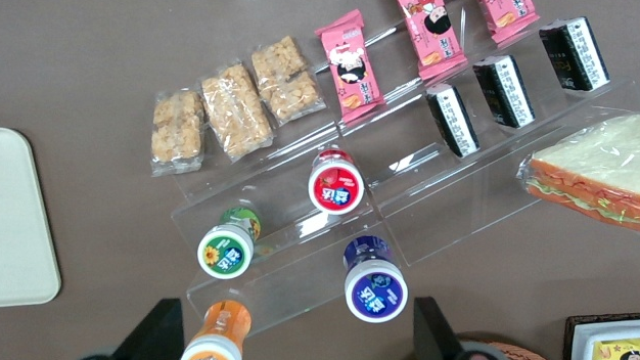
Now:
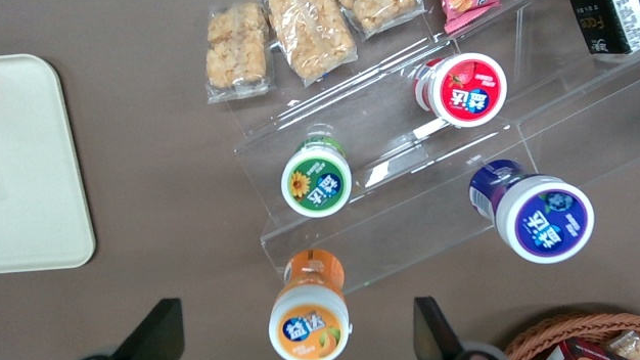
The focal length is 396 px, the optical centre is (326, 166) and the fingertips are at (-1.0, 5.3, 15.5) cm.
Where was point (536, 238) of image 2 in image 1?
[367, 305]
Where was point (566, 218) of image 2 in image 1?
[387, 292]
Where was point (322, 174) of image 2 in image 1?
[228, 248]
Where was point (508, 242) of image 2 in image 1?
[349, 307]
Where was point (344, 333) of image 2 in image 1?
out of view
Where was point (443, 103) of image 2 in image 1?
[316, 198]
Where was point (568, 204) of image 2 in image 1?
[388, 282]
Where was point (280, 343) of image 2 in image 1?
out of view
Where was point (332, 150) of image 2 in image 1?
[236, 229]
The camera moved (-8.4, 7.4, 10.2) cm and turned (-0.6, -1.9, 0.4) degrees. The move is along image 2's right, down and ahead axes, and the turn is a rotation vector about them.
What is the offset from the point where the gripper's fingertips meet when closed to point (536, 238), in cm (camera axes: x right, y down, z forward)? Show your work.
Same point in image 1: (367, 305)
Lens distortion: small
Corrected for the turn = (367, 305) rotated by (0.6, 1.9, -0.4) degrees = (381, 301)
Parallax in x = 381 − 536 = -155 px
Pixels from centre = 381 − 326 = 55 px
Depth = (focal length × move right − pixels from centre × move ahead) / parallax = (396 × (-8.4) − 55 × 10.2) / (-155) = (-3326.4 − 561) / (-155) = -3887.4 / (-155) = 25.1 cm
Right of the camera ≈ 13.4 cm
Down from the camera ≈ 4.7 cm
From the fingertips = (right, down, depth) − fingertips = (13.4, 4.7, 25.1) − (-1.0, 5.3, 15.5) = (14.4, -0.6, 9.6) cm
Between the fingers? no
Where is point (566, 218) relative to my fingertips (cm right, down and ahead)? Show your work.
Same point in image 1: (387, 292)
Lens distortion: small
Corrected for the turn = (387, 292) rotated by (0.6, 1.9, -0.4) degrees = (401, 288)
Parallax in x = 401 − 566 = -165 px
Pixels from centre = 401 − 326 = 75 px
Depth = (focal length × move right − pixels from centre × move ahead) / parallax = (396 × (-8.4) − 75 × 10.2) / (-165) = (-3326.4 − 765) / (-165) = -4091.4 / (-165) = 24.8 cm
Right of the camera ≈ 15.2 cm
Down from the camera ≈ 3.3 cm
From the fingertips = (right, down, depth) − fingertips = (15.2, 3.3, 24.8) − (-1.0, 5.3, 15.5) = (16.2, -2.0, 9.3) cm
Between the fingers? no
